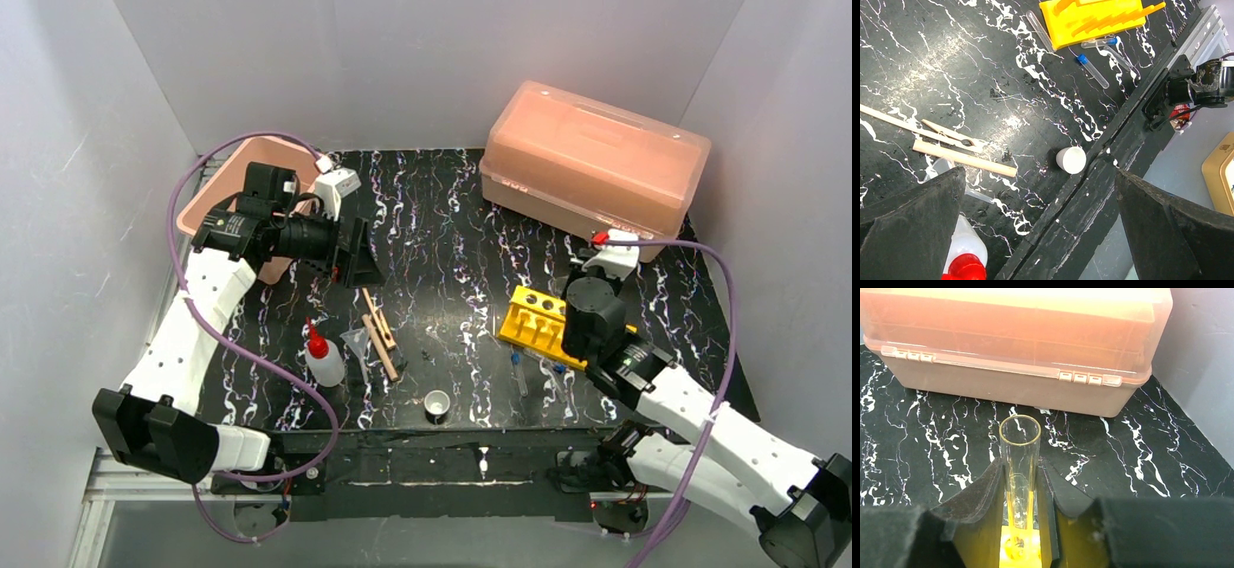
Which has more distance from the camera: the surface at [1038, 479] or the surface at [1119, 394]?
the surface at [1119, 394]
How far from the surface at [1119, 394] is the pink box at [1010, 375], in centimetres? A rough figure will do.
16 cm
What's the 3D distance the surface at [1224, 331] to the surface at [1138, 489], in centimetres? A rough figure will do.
25 cm
